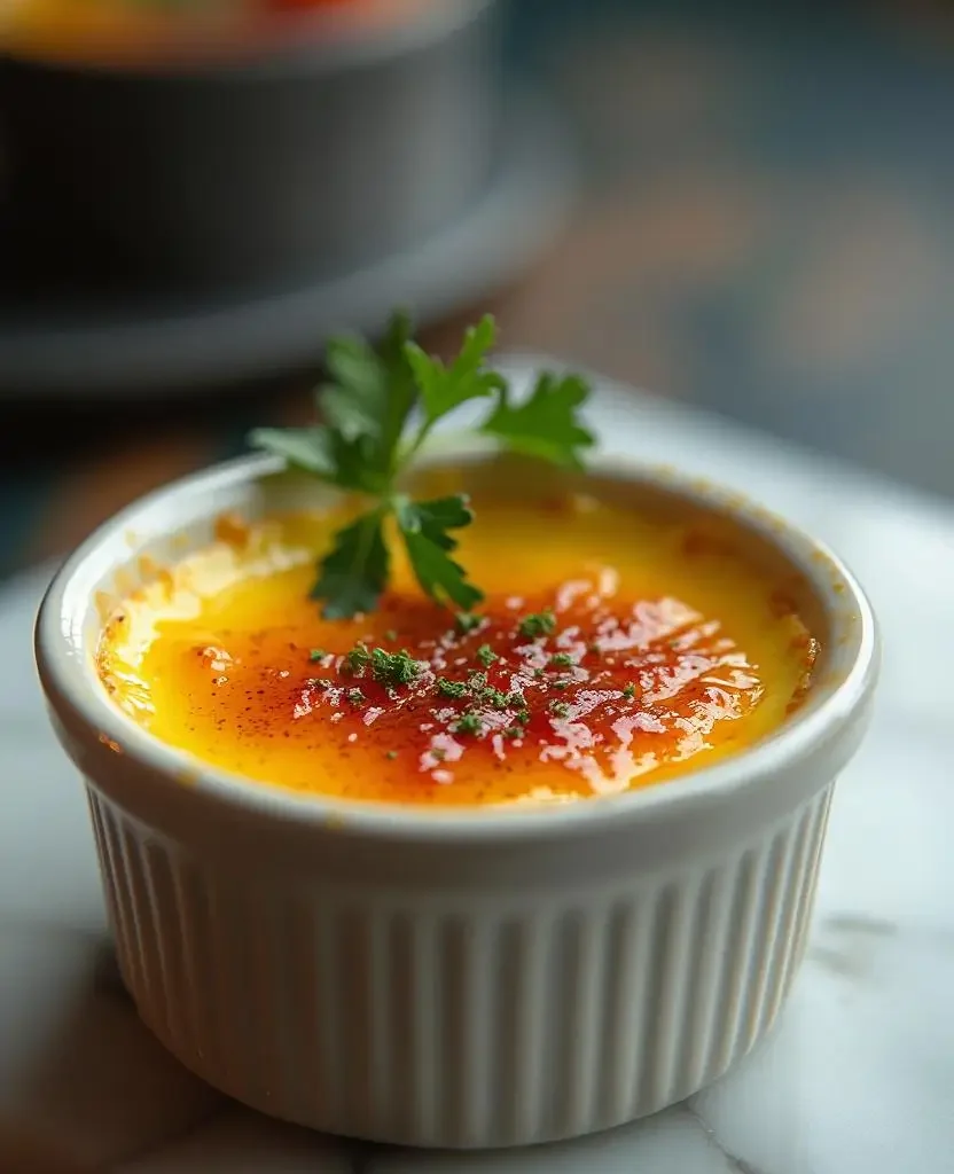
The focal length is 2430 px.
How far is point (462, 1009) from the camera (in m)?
0.248
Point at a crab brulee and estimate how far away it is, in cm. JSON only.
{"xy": [481, 681], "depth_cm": 27.3}
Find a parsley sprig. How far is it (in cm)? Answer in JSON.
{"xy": [390, 441], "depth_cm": 29.9}
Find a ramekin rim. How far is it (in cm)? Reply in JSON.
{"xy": [458, 823], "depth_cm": 23.6}
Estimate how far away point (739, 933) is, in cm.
25.6
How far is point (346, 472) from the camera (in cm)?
29.8
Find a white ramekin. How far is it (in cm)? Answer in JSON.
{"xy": [454, 898], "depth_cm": 23.9}
